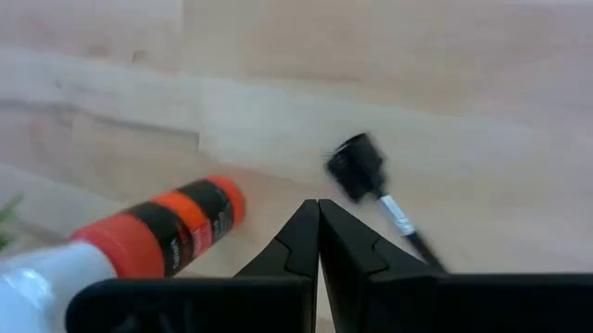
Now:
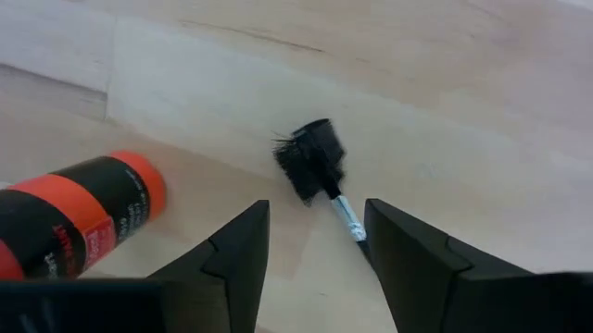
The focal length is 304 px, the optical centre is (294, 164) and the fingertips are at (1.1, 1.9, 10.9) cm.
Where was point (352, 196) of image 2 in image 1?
[395, 195]
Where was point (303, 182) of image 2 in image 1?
[352, 187]
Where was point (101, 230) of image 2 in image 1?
[202, 228]
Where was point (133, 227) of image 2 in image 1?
[223, 229]
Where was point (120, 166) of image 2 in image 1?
[212, 185]
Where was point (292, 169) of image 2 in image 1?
[341, 177]
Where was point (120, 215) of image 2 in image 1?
[214, 219]
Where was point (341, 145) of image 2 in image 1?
[380, 153]
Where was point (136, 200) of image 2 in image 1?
[223, 209]
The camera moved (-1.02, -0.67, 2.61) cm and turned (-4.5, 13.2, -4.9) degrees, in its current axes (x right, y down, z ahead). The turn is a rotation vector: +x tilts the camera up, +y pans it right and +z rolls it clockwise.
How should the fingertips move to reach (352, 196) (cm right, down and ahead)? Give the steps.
Match in image 1: (395, 195)
Lens distortion: small
Corrected for the turn = (395, 195) rotated by (4.5, -13.2, 4.9) degrees = (319, 175)
Disparity in x = 319 − 352 = -33 px
Pixels from centre = 319 − 294 = 25 px
Depth = (focal length × move right − pixels from centre × move ahead) ÷ disparity = (304 × (-1.02) − 25 × 2.61) ÷ (-33) = (-310.08 − 65.25) ÷ (-33) = -375.33 ÷ (-33) = 11.4 cm
Right of the camera = (x − centre x) × depth ÷ focal length = (352 − 294) × 11.4 ÷ 304 = 2.2 cm
Down from the camera = (y − centre y) × depth ÷ focal length = (196 − 164) × 11.4 ÷ 304 = 1.2 cm
Offset = (right, down, depth) − fingertips = (2.2, 1.2, 11.4) − (1.1, 1.9, 10.9) = (1.1, -0.7, 0.5) cm
Is that point where the fingertips would close? maybe
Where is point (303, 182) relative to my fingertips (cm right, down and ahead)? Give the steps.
Match in image 1: (352, 187)
Lens distortion: small
Corrected for the turn = (352, 187) rotated by (4.5, -13.2, 4.9) degrees = (280, 165)
Disparity in x = 280 − 303 = -23 px
Pixels from centre = 280 − 294 = -14 px
Depth = (focal length × move right − pixels from centre × move ahead) ÷ disparity = (304 × (-1.02) − (-14) × 2.61) ÷ (-23) = (-310.08 − (-36.54)) ÷ (-23) = -273.54 ÷ (-23) = 11.9 cm
Right of the camera = (x − centre x) × depth ÷ focal length = (303 − 294) × 11.9 ÷ 304 = 0.4 cm
Down from the camera = (y − centre y) × depth ÷ focal length = (182 − 164) × 11.9 ÷ 304 = 0.7 cm
Offset = (right, down, depth) − fingertips = (0.4, 0.7, 11.9) − (1.1, 1.9, 10.9) = (-0.7, -1.2, 1.0) cm
Is that point where the fingertips would close? maybe
